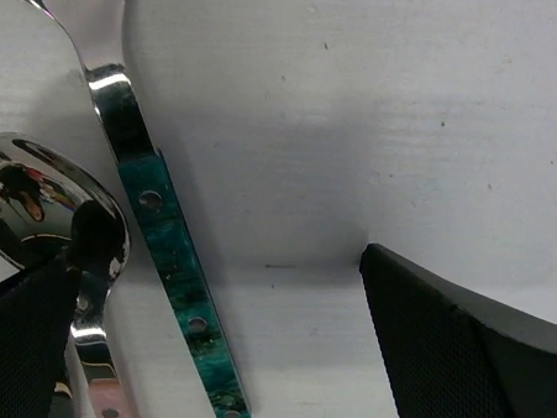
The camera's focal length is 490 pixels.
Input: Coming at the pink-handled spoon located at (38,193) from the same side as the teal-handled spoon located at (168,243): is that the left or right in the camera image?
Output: Right
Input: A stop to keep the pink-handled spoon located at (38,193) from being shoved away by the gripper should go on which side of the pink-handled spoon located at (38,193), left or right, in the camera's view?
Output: Left
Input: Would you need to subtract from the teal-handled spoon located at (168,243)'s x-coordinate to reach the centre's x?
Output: No
